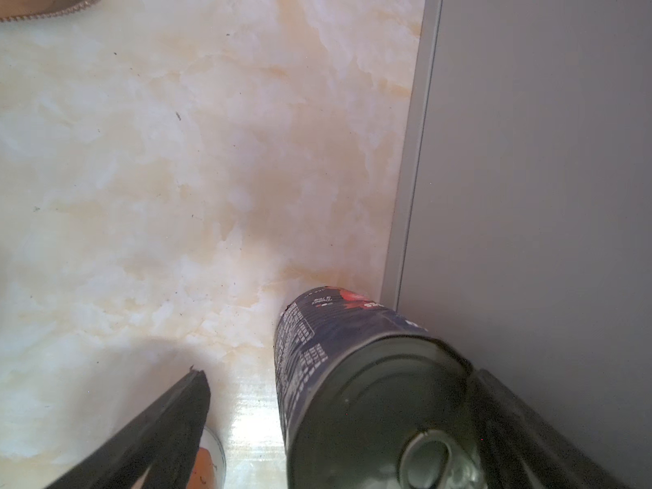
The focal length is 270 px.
[request] Tell me the distance between point (300, 121) and point (394, 31). Measure in centimetres.
[reply] Roughly 10.4 centimetres in a straight line.
[request] Tell me the distance between point (151, 294) and point (27, 342). Measure in centimetres.
[reply] Roughly 6.2 centimetres in a straight line.
[request] Tell me the distance between point (102, 105) and point (217, 246). Measure in centimetres.
[reply] Roughly 9.9 centimetres in a straight line.
[request] How far into the scene is point (394, 31), counting from the camera, in centimetres?
[reply] Close to 20.5 centimetres.
[request] what depth is point (151, 294) at
Measure in centimetres.
[reply] It's 16.8 centimetres away.
[request] Looking at this photo, what's the depth of point (102, 105), in centimetres?
[reply] Depth: 15.9 centimetres.
[request] Is point (217, 246) more than 10 centimetres from where the picture was taken? (yes/no)
[reply] yes
